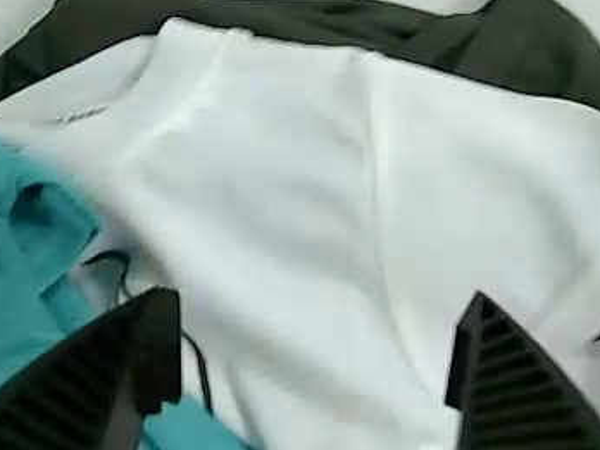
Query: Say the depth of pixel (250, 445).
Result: about 12.0 inches
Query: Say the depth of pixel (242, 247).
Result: about 11.8 inches
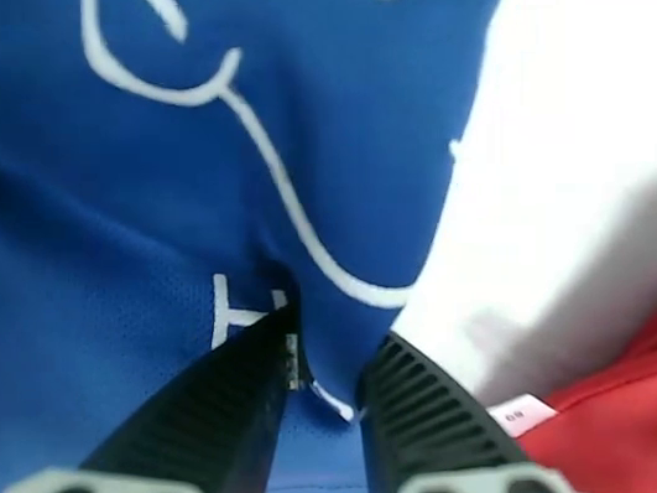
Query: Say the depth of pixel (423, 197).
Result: about 4.8 inches
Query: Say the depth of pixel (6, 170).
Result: about 5.0 inches
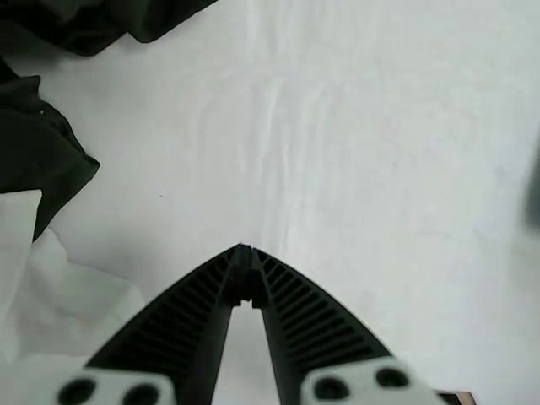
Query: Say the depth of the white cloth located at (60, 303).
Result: about 8.6 inches
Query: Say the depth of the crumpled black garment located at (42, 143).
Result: about 6.8 inches
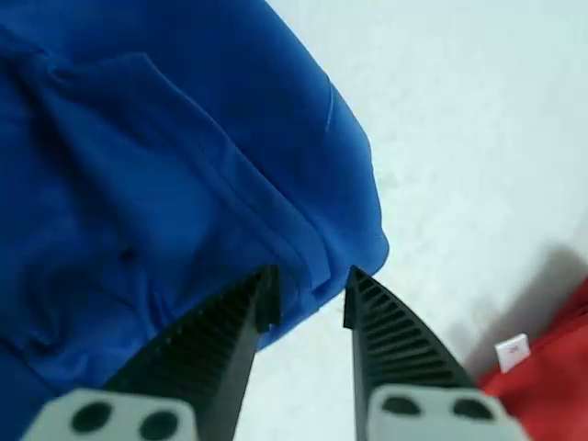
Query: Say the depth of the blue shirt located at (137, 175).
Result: about 6.2 inches
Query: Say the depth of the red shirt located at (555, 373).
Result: about 7.2 inches
